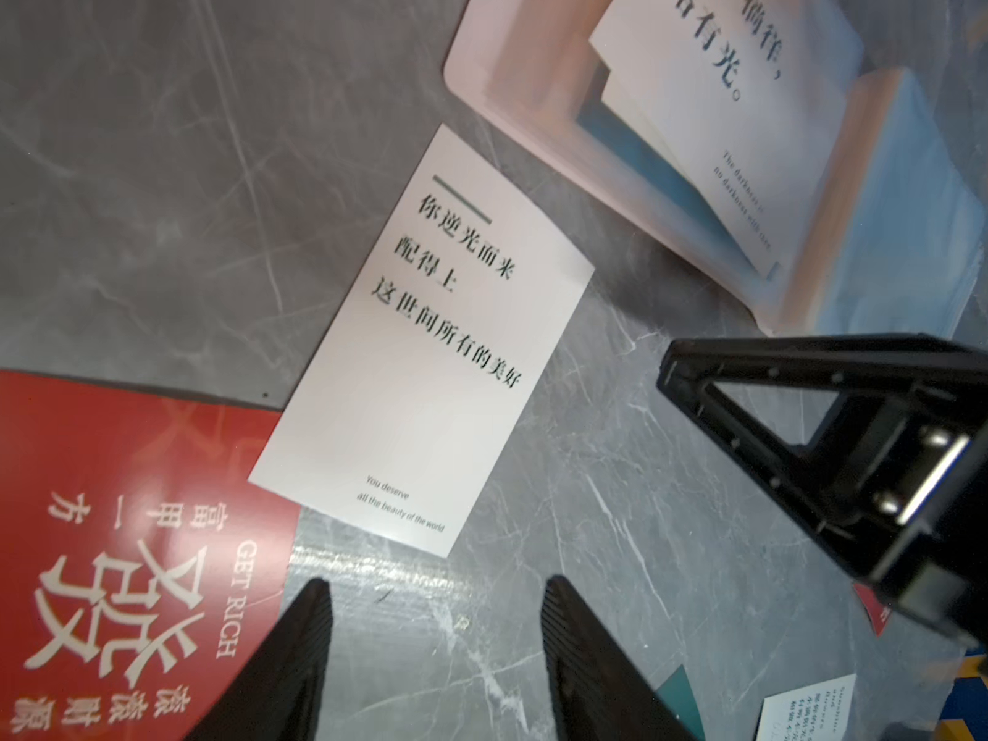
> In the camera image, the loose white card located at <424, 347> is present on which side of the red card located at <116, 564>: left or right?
Right.
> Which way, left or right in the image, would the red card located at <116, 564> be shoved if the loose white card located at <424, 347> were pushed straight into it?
Left.
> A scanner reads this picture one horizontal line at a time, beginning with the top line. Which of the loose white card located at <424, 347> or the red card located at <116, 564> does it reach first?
The loose white card.
